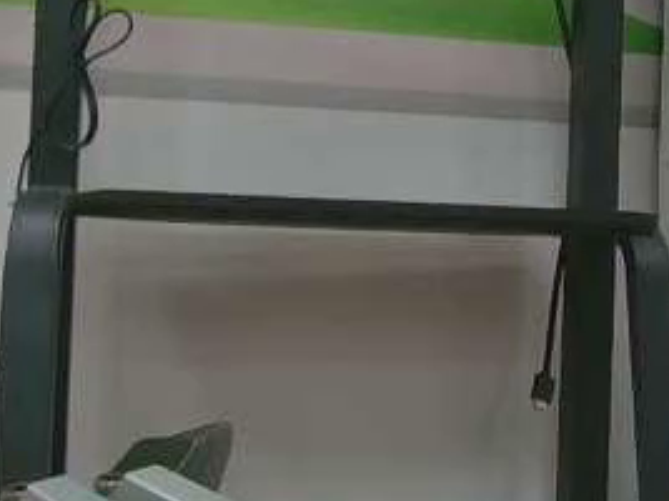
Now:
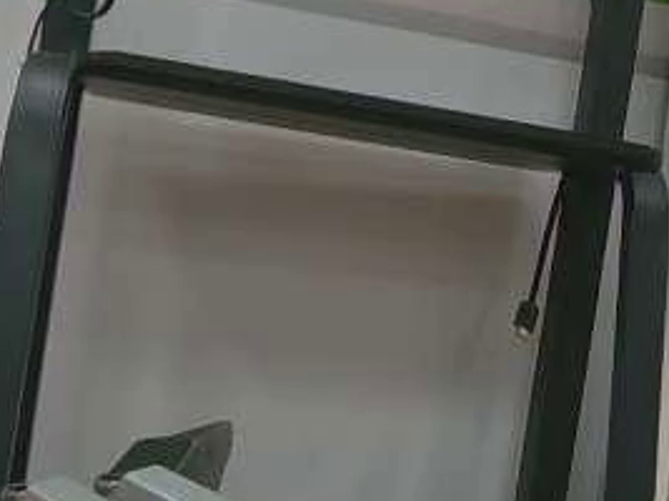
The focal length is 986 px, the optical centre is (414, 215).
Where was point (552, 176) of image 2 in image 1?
[552, 241]
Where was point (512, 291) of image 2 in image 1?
[526, 365]
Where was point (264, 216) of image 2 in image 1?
[270, 315]
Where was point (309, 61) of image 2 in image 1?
[297, 155]
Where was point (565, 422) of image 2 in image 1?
[594, 488]
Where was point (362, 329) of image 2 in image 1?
[380, 415]
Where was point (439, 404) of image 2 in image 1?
[466, 481]
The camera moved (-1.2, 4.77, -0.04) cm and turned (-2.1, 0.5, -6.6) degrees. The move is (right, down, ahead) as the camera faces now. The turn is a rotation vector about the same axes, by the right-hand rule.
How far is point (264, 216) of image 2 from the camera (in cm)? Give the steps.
Match in image 1: (270, 315)
Lens distortion: small
Corrected for the turn = (270, 315) rotated by (2.1, -0.5, 6.6) degrees = (253, 261)
Parallax in y = 261 − 216 = 45 px
Pixels from centre = 261 − 215 = 46 px
Depth = (focal length × move down − pixels from centre × move ahead) / parallax = (986 × 4.77 − 46 × (-0.04)) / 45 = (4703.22 − (-1.84)) / 45 = 4705.06 / 45 = 104.6 cm
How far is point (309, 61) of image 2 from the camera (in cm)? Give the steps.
Match in image 1: (297, 155)
Lens distortion: small
Corrected for the turn = (297, 155) rotated by (2.1, -0.5, 6.6) degrees = (298, 105)
Parallax in y = 105 − 61 = 44 px
Pixels from centre = 105 − 215 = -110 px
Depth = (focal length × move down − pixels from centre × move ahead) / parallax = (986 × 4.77 − (-110) × (-0.04)) / 44 = (4703.22 − 4.4) / 44 = 4698.82 / 44 = 106.8 cm
